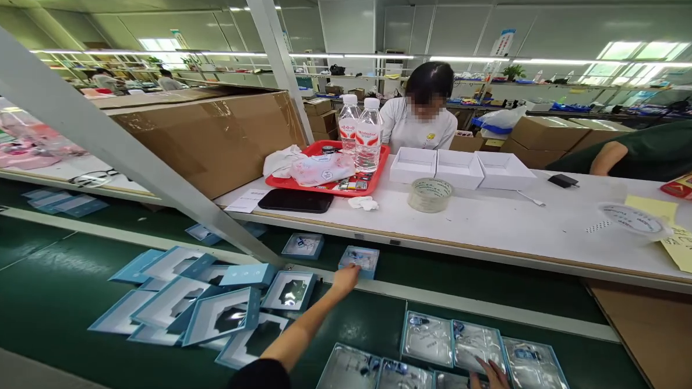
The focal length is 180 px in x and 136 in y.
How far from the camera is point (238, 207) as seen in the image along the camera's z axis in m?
0.45

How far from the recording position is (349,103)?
1.426 feet

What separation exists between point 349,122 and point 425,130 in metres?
0.63

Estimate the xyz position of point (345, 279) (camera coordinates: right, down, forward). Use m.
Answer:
(0.002, 0.325, 0.538)

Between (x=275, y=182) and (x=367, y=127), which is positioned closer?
(x=367, y=127)

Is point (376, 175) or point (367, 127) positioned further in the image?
point (376, 175)

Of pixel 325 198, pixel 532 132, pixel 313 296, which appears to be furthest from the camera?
pixel 532 132

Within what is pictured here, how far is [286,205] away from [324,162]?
161mm

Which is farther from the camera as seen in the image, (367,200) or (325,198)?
(325,198)

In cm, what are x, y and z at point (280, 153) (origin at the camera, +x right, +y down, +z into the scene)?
(-16.5, -14.0, 51.2)

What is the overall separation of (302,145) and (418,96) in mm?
535

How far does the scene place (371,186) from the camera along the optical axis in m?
0.44

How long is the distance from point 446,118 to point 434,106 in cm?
19.7

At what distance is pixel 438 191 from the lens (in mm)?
404

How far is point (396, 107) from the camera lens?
85.9 centimetres

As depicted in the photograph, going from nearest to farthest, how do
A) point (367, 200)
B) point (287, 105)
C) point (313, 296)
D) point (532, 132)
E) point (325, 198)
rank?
point (367, 200)
point (325, 198)
point (287, 105)
point (313, 296)
point (532, 132)

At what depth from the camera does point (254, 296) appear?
61.5 cm

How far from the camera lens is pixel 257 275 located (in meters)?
0.65

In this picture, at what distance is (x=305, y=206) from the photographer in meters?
0.45

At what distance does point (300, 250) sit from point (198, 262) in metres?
0.34

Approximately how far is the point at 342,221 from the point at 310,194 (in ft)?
0.42

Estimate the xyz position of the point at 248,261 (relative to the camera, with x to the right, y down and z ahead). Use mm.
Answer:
(-418, 388, 889)

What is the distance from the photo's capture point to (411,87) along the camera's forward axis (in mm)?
676
